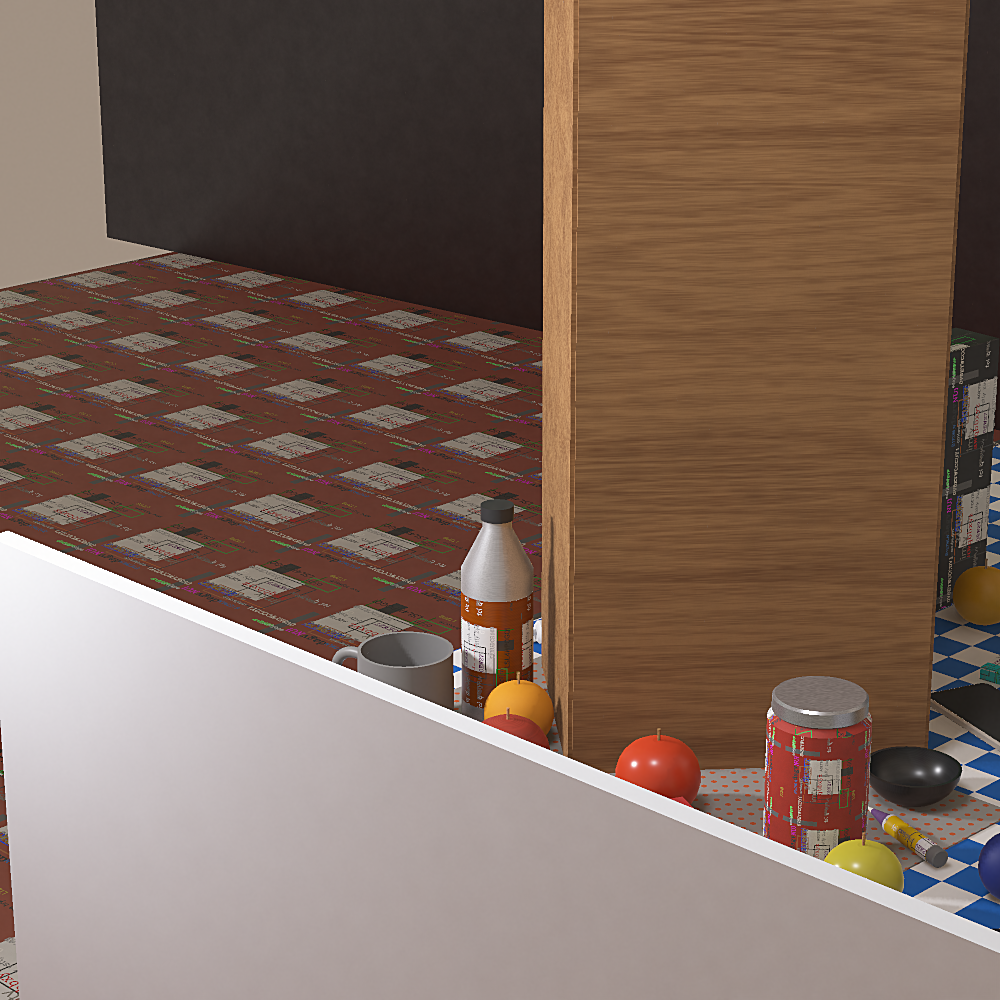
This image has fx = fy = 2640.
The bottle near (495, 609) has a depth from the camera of 2.34 m.
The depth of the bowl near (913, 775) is 2.25 m.
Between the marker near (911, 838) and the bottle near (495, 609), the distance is 0.43 m.
